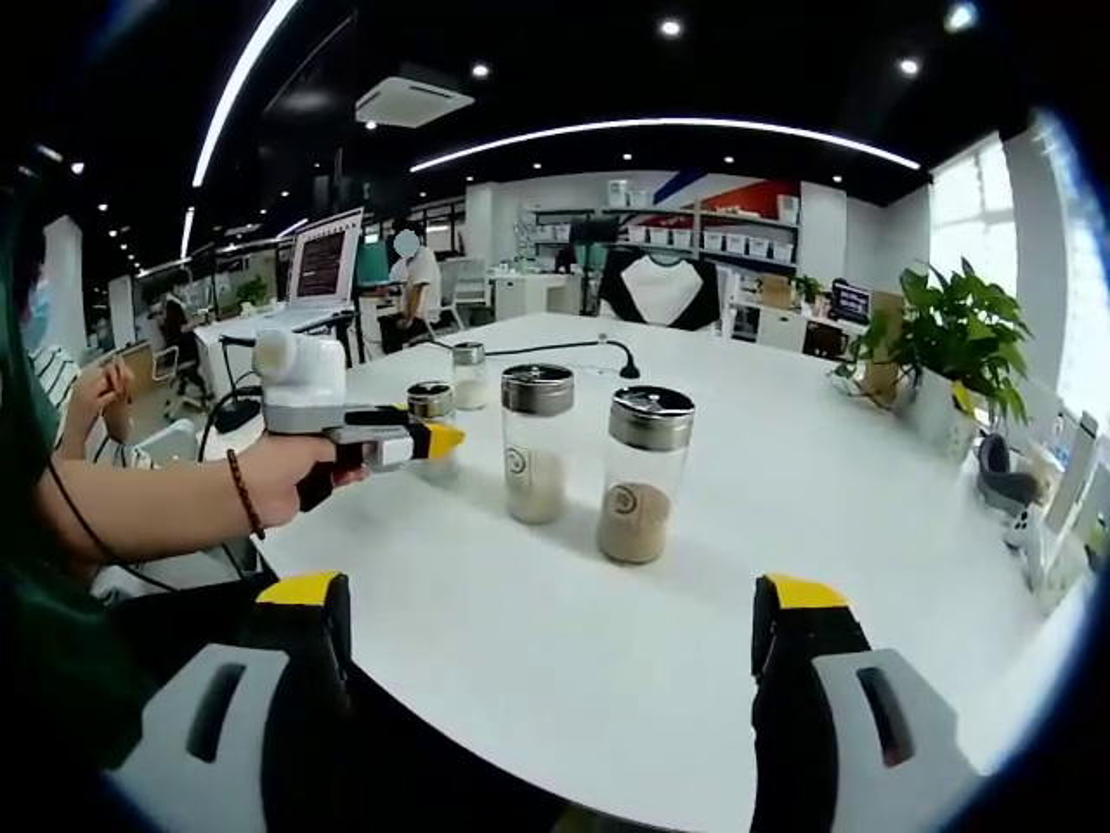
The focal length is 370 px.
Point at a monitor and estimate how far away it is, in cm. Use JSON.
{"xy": [321, 276], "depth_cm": 74.5}
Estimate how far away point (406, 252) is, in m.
2.143
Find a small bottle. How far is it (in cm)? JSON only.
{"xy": [649, 417], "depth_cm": 20.3}
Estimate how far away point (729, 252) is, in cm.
408.7
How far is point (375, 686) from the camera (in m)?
0.150
